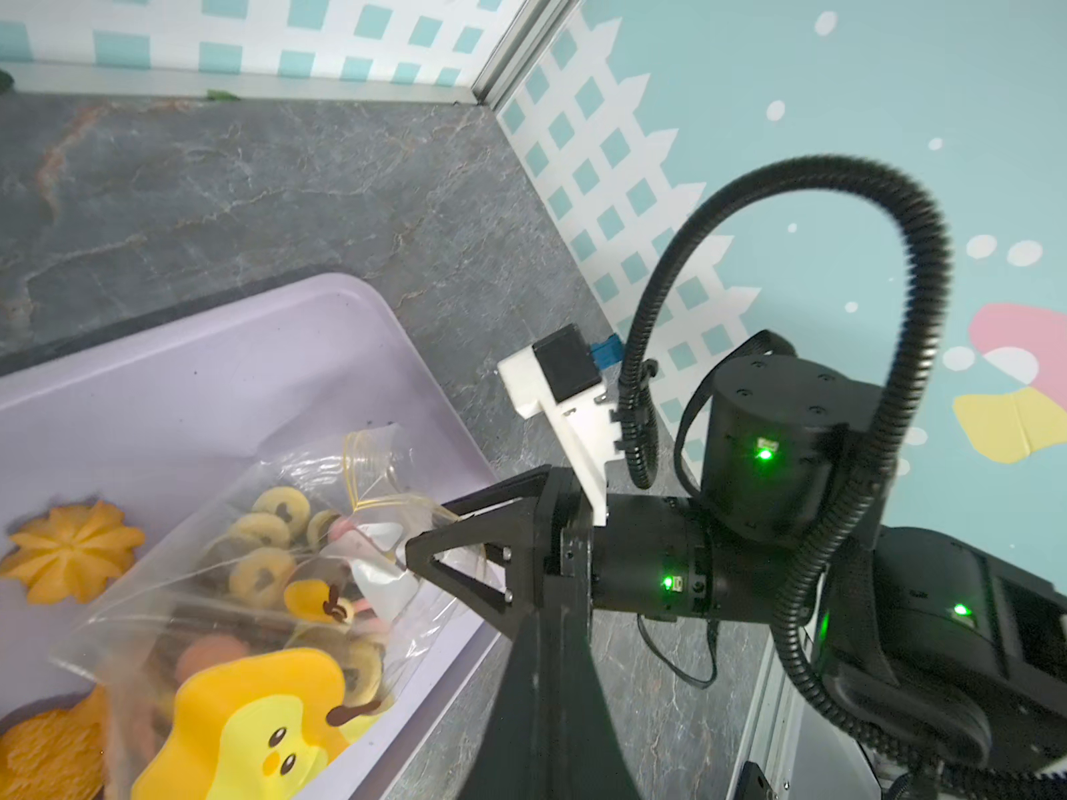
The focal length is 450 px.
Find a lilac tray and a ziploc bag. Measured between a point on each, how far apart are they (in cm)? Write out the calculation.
Lilac tray: pixel (137, 423), depth ≈ 23.5 cm
Ziploc bag: pixel (306, 535), depth ≈ 25.6 cm
Gap across the image ≈ 10.0 cm
Depth gap = 25.6 − 23.5 = 2.1 cm
Total distance = √(gap across the image² + depth gap²) = √(10.0² + 2.1²) = 10.2 cm
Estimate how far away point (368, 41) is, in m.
0.413
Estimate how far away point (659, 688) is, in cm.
42.0
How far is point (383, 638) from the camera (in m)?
0.229
